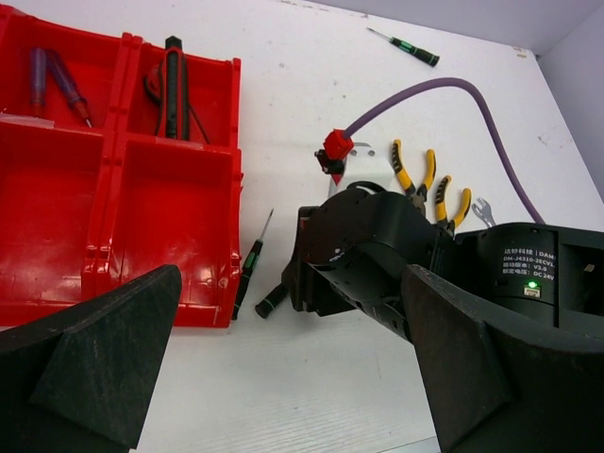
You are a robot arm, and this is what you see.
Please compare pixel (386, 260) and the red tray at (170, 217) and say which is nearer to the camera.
pixel (386, 260)
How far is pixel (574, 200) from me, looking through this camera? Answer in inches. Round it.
about 27 inches
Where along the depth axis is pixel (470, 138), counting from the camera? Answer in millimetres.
about 646 millimetres
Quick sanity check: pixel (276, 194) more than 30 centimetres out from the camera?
yes
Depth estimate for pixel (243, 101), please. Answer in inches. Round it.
about 20 inches
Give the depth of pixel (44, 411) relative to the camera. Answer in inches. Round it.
about 3 inches
